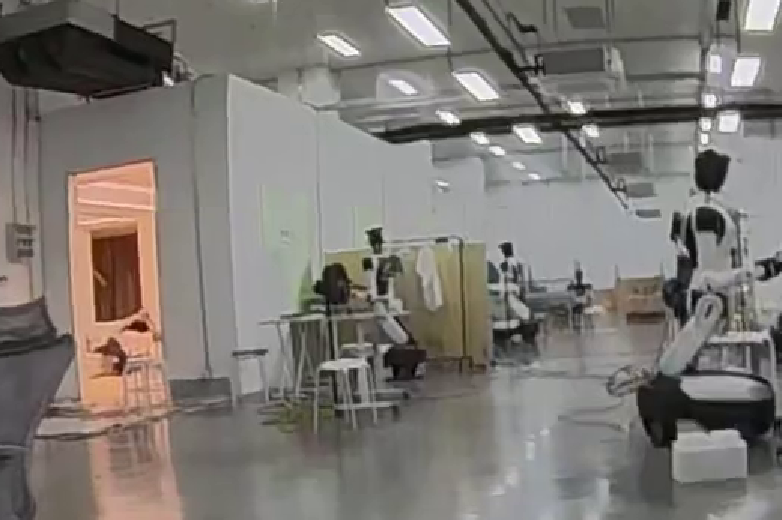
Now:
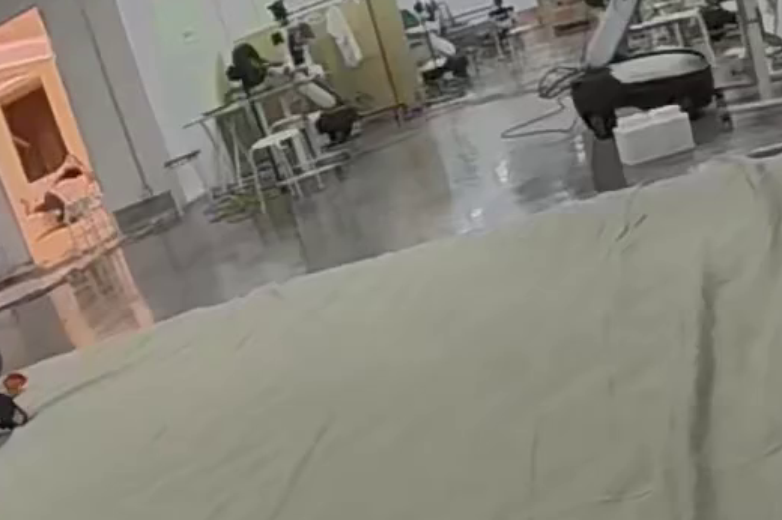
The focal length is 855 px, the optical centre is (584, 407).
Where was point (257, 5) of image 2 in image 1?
[357, 226]
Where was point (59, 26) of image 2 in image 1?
[168, 184]
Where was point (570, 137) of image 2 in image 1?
[624, 436]
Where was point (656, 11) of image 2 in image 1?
[732, 328]
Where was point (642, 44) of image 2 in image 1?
[715, 360]
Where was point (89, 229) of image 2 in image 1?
[142, 386]
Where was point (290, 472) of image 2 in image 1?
out of view
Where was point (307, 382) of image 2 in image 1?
out of view
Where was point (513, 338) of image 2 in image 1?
out of view
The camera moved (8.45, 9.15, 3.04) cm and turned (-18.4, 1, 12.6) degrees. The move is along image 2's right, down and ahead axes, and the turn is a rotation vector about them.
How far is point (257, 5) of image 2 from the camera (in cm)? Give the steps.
In image 1: (357, 226)
Lens distortion: too large to triangulate
Estimated depth ≈ 656.1 cm
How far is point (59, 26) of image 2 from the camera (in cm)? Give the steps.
In image 1: (168, 184)
Lens distortion: too large to triangulate
Estimated depth ≈ 584.4 cm
